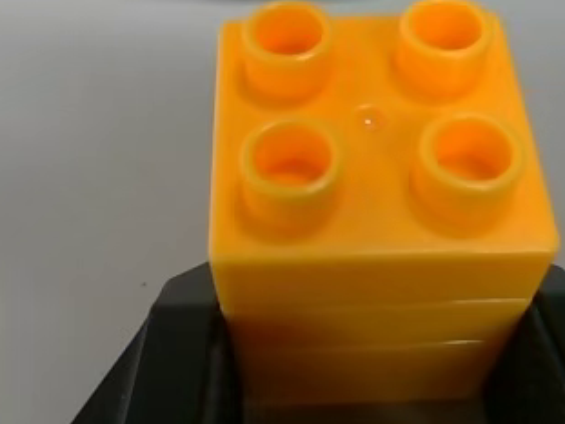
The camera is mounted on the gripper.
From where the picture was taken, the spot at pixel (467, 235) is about 6.8 centimetres away.
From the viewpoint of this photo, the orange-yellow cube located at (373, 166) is 7.3 centimetres away.
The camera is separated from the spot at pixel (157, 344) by 7.3 centimetres.
